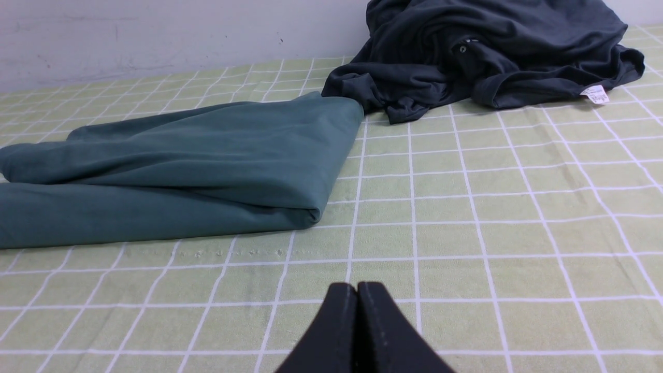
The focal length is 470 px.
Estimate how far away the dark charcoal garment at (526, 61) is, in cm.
52.6
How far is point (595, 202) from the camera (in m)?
0.360
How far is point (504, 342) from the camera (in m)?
0.269
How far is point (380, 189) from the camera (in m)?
0.416
